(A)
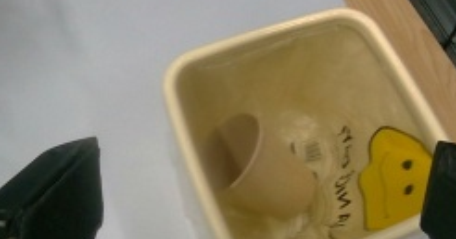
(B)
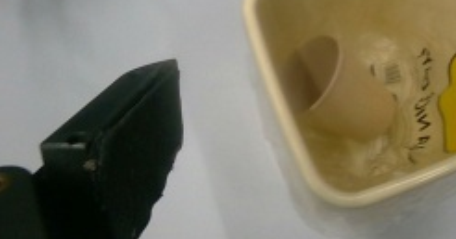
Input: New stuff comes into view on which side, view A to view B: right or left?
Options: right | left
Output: left
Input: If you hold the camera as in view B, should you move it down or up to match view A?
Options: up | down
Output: up
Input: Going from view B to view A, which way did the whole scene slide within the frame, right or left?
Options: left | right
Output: left
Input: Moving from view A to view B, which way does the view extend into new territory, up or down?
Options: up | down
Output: down
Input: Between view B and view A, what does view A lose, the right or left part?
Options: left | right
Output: left
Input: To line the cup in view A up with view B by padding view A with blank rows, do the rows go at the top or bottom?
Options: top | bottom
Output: bottom
